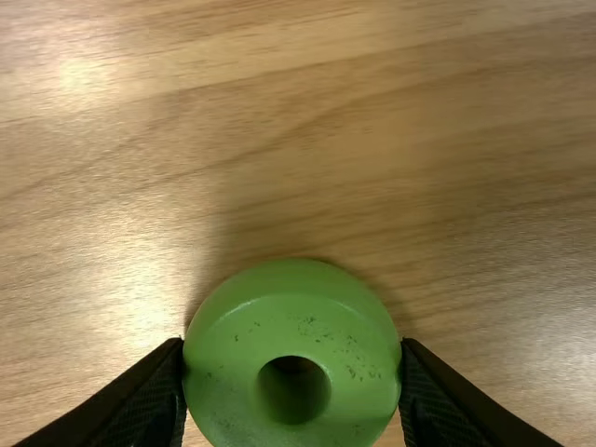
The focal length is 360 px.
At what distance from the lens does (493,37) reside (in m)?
0.084

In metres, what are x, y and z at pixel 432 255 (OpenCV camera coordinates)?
(0.037, 0.008, 0.095)

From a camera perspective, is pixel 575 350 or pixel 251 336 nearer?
pixel 251 336

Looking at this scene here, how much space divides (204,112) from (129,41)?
23 millimetres

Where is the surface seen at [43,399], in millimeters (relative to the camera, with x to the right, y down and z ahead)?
(-72, 50, 103)

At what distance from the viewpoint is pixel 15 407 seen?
104 millimetres

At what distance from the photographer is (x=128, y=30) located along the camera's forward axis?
0.083 meters

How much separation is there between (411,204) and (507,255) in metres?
0.031

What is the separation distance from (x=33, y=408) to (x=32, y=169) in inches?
2.75

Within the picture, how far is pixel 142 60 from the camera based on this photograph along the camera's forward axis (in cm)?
8.4

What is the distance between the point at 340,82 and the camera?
86mm

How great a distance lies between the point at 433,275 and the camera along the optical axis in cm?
9.7

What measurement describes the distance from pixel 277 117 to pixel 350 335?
5.4 centimetres

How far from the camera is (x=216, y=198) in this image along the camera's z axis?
0.092 meters

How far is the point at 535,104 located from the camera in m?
0.087

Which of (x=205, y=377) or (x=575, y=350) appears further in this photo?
(x=575, y=350)

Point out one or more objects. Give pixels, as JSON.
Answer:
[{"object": "light green ring", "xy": [237, 336]}]
